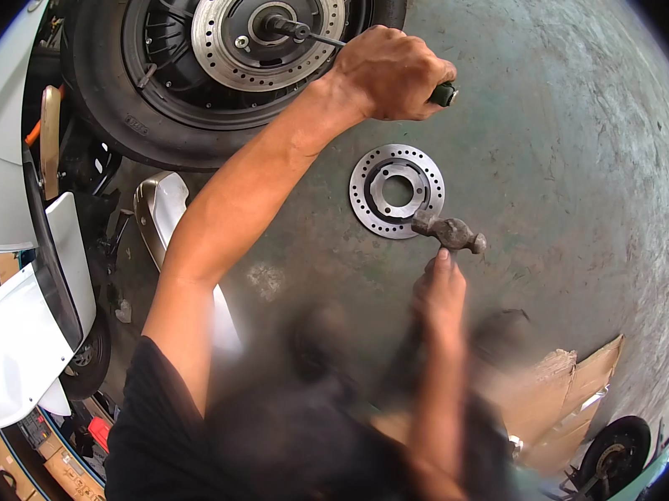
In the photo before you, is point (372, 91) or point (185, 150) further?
point (185, 150)

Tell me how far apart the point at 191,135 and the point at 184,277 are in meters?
0.20

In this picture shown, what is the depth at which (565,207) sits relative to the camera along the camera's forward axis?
1.241ft

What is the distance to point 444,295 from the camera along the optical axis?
1.019 ft

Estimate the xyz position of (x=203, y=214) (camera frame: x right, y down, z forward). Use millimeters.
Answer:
(-115, -33, 203)

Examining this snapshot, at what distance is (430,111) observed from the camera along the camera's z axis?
0.20 metres

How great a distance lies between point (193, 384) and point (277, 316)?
403mm

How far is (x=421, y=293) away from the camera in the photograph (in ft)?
1.16

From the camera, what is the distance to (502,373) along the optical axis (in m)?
0.47

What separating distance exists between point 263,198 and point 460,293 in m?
0.28

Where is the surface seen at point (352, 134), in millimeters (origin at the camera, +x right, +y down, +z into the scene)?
(34, -219, 449)

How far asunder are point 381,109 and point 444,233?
20.3 centimetres

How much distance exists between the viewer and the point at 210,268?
223mm

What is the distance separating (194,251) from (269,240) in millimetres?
324

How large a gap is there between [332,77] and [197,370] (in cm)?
26.9

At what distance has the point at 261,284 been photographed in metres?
0.55

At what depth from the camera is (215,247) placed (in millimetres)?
216

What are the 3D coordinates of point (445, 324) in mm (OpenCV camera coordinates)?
(146, 96, 303)

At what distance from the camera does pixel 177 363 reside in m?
0.16
